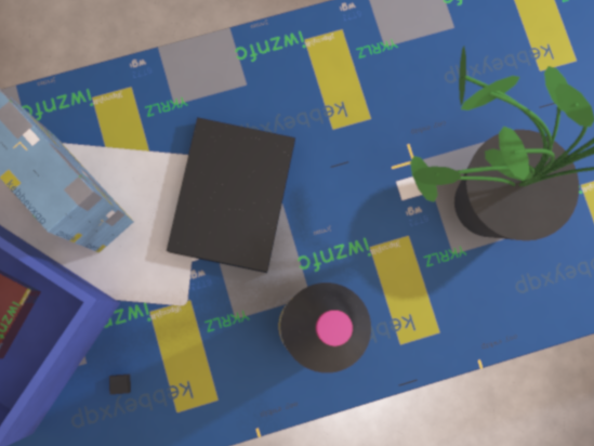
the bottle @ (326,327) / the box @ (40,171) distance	345 mm.
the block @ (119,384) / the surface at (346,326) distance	400 mm.
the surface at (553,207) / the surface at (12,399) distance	720 mm.
